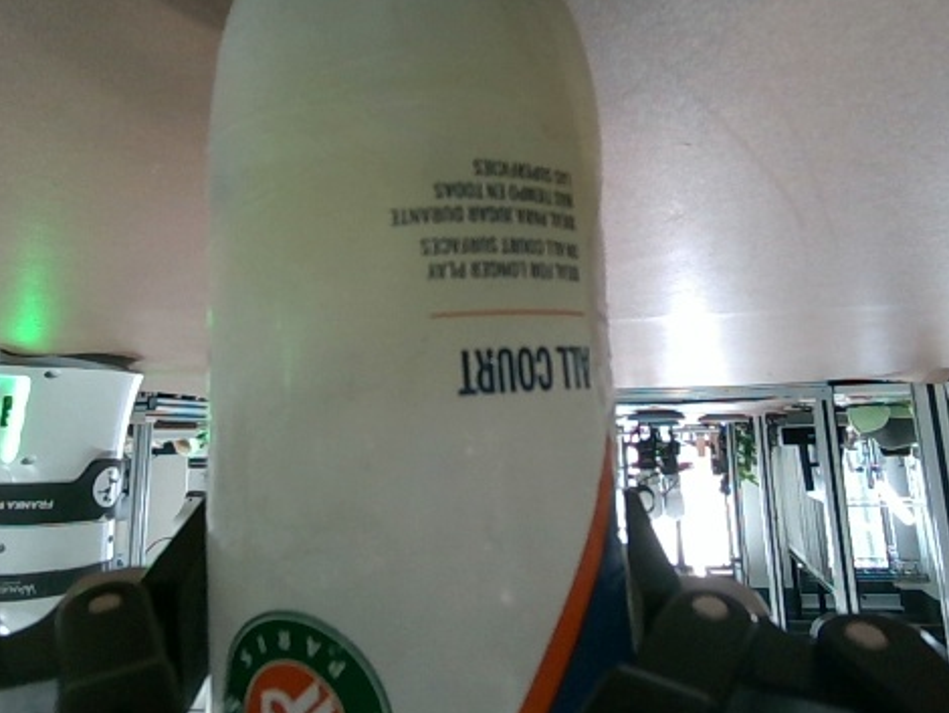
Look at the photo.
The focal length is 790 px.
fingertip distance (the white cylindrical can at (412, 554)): 6.4 cm.
